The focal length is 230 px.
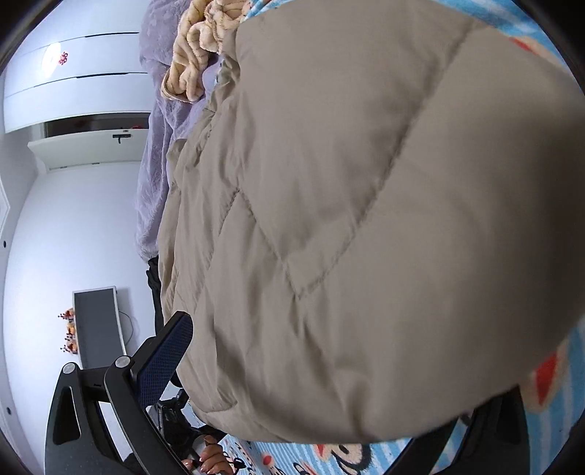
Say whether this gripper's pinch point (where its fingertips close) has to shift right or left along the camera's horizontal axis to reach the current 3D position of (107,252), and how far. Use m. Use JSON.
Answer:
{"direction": "left", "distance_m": 1.680}

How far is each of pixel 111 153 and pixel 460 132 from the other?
3.01 meters

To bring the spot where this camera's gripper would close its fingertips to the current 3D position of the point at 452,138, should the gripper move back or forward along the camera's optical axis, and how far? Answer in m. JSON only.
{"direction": "back", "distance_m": 0.086}

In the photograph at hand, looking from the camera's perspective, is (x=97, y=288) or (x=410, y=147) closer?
(x=410, y=147)

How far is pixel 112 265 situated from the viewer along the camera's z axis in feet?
5.13

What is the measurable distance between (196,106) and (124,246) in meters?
1.95

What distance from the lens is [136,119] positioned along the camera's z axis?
1574 mm

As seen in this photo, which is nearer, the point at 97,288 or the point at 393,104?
the point at 393,104

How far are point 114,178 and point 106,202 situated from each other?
0.40 metres

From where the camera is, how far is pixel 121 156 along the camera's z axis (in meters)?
2.02

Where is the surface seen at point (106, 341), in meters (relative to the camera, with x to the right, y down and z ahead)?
(-1.371, 0.721, 1.167)

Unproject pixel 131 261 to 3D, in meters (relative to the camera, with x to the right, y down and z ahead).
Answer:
(-1.431, 0.133, 1.695)

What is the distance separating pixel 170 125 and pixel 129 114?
187.3 cm

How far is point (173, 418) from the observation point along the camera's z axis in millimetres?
247

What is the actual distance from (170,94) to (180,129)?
0.314 feet

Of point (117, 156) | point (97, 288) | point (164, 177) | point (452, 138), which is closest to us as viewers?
point (452, 138)

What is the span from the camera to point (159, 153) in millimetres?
521

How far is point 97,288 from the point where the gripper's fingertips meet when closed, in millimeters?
2028

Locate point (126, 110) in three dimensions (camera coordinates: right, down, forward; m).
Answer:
(-1.497, -1.286, 1.377)

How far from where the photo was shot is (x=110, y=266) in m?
1.55

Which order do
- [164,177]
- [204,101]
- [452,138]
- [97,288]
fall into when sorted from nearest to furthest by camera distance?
[452,138], [204,101], [164,177], [97,288]

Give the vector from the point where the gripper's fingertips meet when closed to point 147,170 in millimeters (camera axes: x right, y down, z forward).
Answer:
(-432, -275, 433)

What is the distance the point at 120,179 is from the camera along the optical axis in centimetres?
204.1

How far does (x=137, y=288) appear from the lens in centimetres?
160.5

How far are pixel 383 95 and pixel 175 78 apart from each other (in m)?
0.46

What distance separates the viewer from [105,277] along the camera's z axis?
4.843 feet
